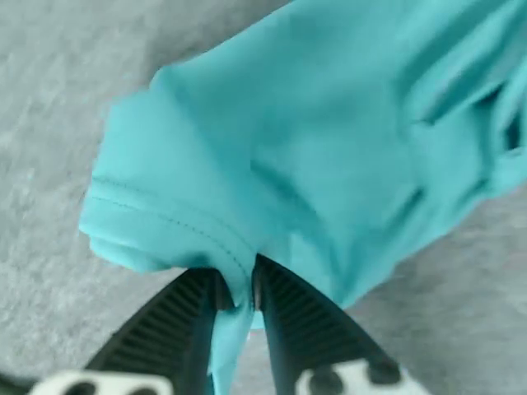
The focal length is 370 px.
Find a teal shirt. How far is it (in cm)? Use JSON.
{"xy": [330, 140], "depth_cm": 17.6}
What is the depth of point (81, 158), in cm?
19.5
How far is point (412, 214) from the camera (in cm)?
17.9
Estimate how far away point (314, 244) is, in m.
0.183
